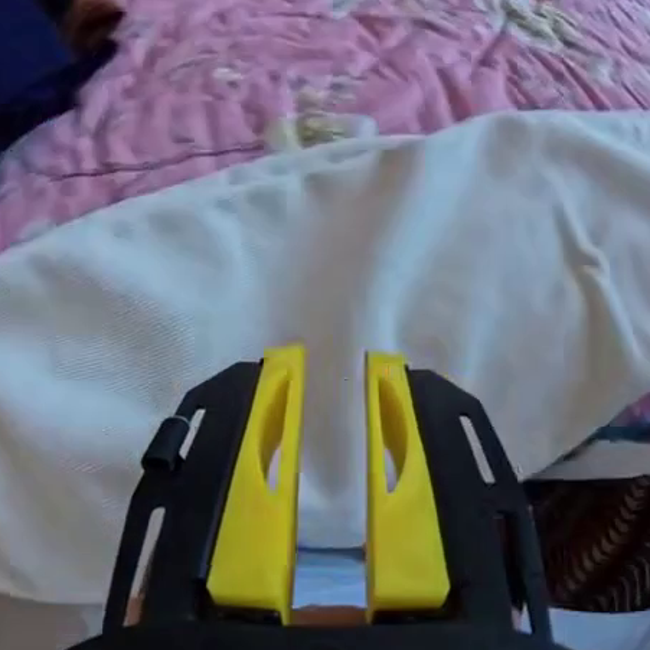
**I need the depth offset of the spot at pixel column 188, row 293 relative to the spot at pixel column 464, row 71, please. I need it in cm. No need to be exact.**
-15cm

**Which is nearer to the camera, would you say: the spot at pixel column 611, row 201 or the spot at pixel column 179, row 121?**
the spot at pixel column 611, row 201

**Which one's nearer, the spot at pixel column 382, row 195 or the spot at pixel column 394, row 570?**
the spot at pixel column 394, row 570

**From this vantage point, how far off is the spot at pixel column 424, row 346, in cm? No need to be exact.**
25cm

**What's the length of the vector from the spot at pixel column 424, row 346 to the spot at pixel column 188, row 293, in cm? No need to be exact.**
15cm

